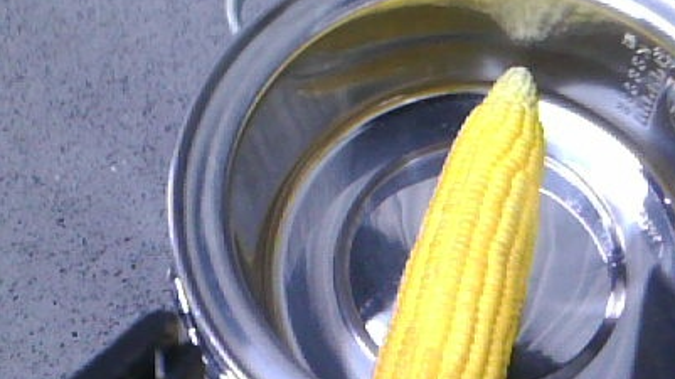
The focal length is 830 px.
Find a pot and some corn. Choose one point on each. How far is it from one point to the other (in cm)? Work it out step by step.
Pot: at (325, 118), depth ≈ 39.1 cm
Corn: at (445, 354), depth ≈ 30.2 cm
Gap in the image plane ≈ 10.2 cm
Depth gap = 39.1 - 30.2 = 8.9 cm
Distance = √(gap in the image plane² + depth gap²) = √(10.2² + 8.9²) = 13.5 cm
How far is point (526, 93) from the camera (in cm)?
38.7
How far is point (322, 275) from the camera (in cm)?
38.8
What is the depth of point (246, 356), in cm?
27.1
